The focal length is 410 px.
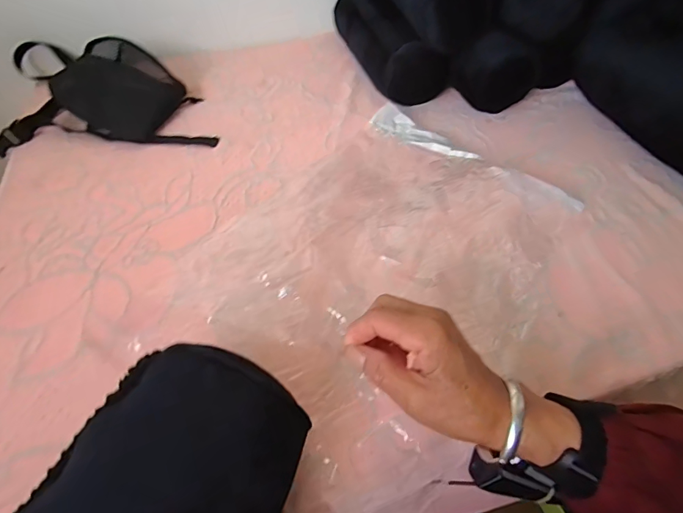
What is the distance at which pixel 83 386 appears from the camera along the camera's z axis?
389mm

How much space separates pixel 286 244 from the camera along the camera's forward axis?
373 mm

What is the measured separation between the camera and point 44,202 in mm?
531

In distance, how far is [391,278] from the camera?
1.308ft

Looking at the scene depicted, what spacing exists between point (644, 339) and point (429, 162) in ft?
0.995

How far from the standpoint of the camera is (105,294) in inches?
17.67

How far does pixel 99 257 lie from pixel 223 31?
76.0cm

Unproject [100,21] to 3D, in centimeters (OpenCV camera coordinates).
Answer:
(-53.3, -52.1, 87.5)

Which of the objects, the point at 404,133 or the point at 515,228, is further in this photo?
the point at 404,133

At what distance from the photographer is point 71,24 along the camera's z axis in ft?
2.790

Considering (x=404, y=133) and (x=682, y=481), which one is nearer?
(x=682, y=481)

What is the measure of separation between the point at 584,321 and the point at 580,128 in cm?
36.1

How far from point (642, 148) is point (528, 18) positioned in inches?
9.95

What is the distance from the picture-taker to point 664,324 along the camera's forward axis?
42.3 centimetres

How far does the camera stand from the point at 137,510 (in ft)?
0.735

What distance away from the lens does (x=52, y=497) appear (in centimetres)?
24.6

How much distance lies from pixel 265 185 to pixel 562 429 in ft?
1.393

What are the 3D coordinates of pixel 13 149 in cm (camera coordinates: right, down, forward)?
(-48.1, -15.9, 59.4)

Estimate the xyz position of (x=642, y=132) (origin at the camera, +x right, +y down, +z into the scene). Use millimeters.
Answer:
(429, -178, 572)

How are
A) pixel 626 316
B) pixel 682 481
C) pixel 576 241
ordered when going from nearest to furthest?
pixel 682 481, pixel 626 316, pixel 576 241

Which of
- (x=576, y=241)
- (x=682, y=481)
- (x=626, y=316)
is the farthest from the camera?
(x=576, y=241)

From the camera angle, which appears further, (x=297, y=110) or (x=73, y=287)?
(x=297, y=110)

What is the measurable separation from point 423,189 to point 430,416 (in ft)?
0.967
